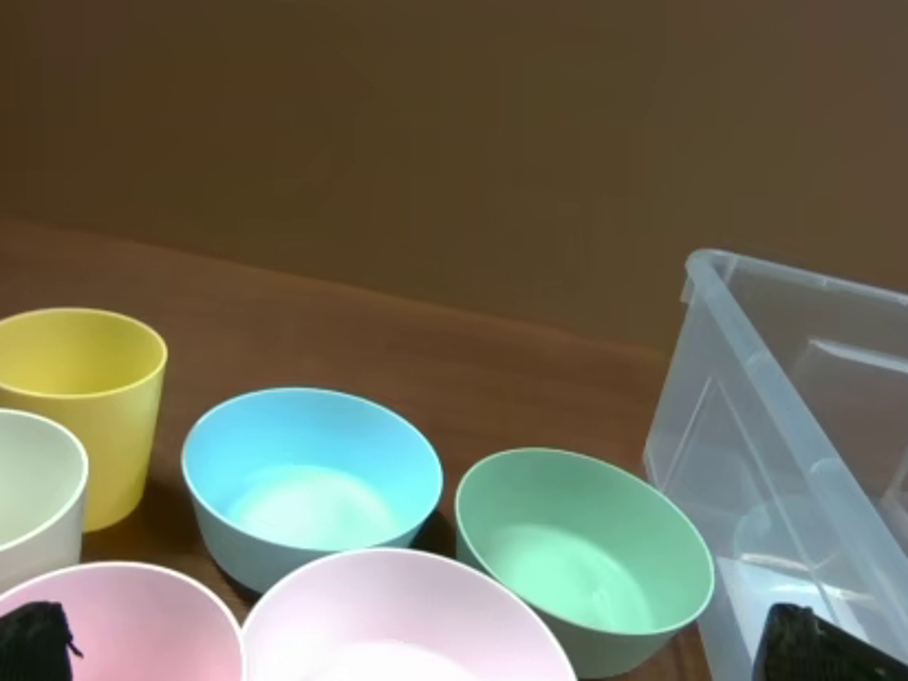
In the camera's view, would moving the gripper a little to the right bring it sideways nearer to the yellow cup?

no

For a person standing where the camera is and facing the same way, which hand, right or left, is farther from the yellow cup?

right

